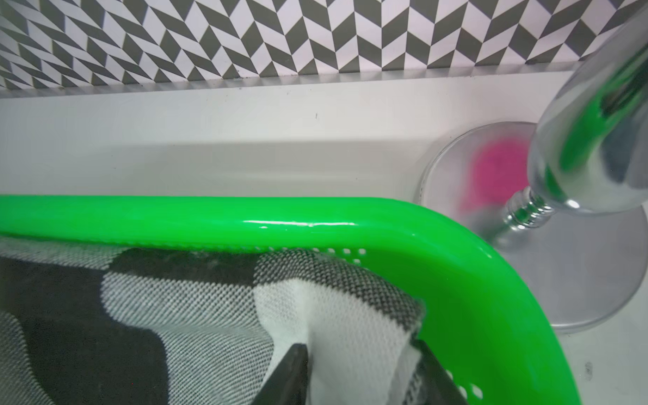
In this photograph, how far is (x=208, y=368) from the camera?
0.121 meters

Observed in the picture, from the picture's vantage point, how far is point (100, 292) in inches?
4.01

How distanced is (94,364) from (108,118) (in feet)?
0.912

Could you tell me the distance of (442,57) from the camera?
24.0 cm

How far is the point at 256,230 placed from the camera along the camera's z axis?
95 mm

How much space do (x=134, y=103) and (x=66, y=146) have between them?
8.9 centimetres

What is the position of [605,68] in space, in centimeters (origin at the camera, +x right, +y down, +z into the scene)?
(9.6, -4.2, 7.9)

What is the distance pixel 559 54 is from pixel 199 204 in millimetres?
328

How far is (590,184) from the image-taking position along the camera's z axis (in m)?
0.099

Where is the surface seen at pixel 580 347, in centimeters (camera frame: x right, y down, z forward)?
(17.6, 9.3, 15.3)

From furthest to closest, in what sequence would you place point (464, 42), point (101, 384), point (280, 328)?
point (464, 42)
point (101, 384)
point (280, 328)

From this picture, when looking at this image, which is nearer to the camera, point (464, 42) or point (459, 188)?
point (459, 188)

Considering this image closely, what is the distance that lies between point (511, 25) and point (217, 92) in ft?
0.996

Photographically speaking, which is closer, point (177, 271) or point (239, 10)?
point (177, 271)

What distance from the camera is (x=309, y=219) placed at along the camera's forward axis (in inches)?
3.74

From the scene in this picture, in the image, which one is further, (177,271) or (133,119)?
(133,119)

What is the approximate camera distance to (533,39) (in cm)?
21.5

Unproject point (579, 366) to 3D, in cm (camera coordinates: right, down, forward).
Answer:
(17.2, 10.3, 15.0)

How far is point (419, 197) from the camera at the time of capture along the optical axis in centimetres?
20.2

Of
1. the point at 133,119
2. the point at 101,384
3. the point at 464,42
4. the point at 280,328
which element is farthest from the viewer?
the point at 133,119

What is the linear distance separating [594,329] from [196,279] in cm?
25.3

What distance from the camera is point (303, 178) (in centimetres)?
23.1

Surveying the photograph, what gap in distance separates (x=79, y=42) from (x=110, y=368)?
32.2 centimetres
